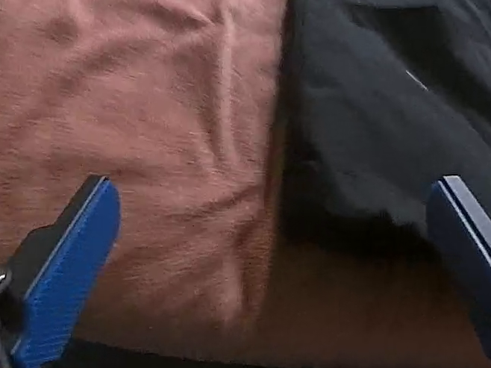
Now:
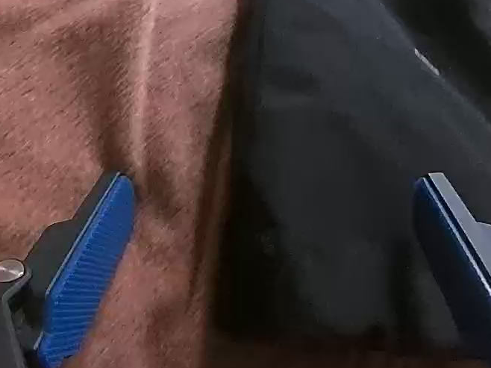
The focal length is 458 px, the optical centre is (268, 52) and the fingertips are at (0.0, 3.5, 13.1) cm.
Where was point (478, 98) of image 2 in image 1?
[460, 108]
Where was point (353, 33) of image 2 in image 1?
[361, 58]
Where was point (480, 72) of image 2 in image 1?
[461, 89]
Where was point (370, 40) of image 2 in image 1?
[374, 63]
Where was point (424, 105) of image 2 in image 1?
[416, 106]
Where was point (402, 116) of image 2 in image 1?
[399, 110]
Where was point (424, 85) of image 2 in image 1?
[416, 94]
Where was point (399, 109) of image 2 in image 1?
[397, 106]
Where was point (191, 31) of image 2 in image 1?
[253, 57]
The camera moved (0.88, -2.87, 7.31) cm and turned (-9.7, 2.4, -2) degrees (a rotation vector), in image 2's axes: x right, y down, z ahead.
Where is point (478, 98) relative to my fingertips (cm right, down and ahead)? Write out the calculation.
In image 1: (460, 108)
Lens distortion: significant, but it mostly cancels in the depth
Corrected for the turn = (460, 108) rotated by (9.7, -2.4, 2) degrees = (436, 36)
Shift in y = 36 - 98 = -62 px
Pixels from centre = 36 - 52 = -16 px
Depth = (focal length × move down - pixels from centre × move ahead) / shift = (458 × (-2.87) - (-16) × 7.31) / (-62) = (-1314.46 - (-116.96)) / (-62) = -1197.5 / (-62) = 19.3 cm
Right of the camera ≈ 9.7 cm
Down from the camera ≈ 2.1 cm
Offset = (right, down, depth) - fingertips = (9.7, 2.1, 19.3) - (0.0, 3.5, 13.1) = (9.7, -1.4, 6.2) cm
Between the fingers? no
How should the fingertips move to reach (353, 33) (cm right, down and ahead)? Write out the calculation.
In image 1: (361, 58)
Lens distortion: small
Corrected for the turn = (361, 58) rotated by (9.7, -2.4, 2) degrees = (343, -17)
Shift in y = -17 - 33 = -50 px
Pixels from centre = -17 - 52 = -69 px
Depth = (focal length × move down - pixels from centre × move ahead) / shift = (458 × (-2.87) - (-69) × 7.31) / (-50) = (-1314.46 - (-504.39)) / (-50) = -810.07 / (-50) = 16.2 cm
Right of the camera = (x - centre x) × depth / focal length = (353 - 268) × 16.2 / 458 = 3.0 cm
Down from the camera = (y - centre y) × depth / focal length = (33 - 52) × 16.2 / 458 = -0.7 cm
Offset = (right, down, depth) - fingertips = (3.0, -0.7, 16.2) - (0.0, 3.5, 13.1) = (3.0, -4.2, 3.1) cm
Between the fingers? no
